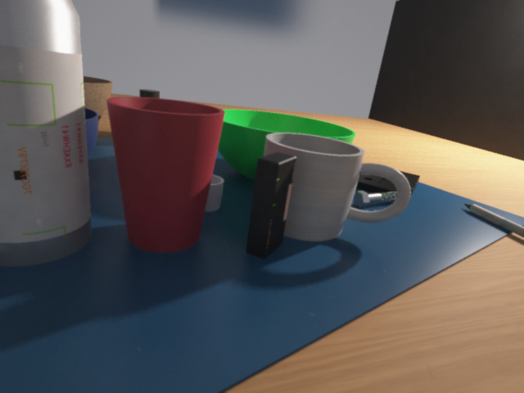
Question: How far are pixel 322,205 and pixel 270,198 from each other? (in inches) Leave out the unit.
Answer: 2.1

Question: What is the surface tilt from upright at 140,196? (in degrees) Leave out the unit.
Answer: 7

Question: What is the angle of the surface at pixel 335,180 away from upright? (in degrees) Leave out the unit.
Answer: 1

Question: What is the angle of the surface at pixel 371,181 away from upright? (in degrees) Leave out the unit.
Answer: 86

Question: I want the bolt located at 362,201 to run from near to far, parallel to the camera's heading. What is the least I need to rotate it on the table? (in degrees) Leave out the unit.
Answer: 58

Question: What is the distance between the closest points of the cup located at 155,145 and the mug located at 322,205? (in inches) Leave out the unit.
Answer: 1.8

